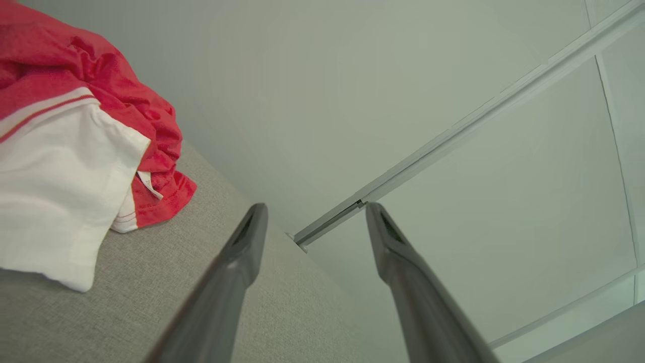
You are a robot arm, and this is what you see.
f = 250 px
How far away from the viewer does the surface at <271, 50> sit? 57.0 centimeters.
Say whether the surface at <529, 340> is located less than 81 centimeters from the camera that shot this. No.
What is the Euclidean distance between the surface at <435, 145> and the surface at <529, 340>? 121.3 centimeters.
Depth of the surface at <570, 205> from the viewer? 85.7 centimeters.
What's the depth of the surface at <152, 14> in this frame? 51.4 centimeters.
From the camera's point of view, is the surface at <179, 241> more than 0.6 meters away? No.
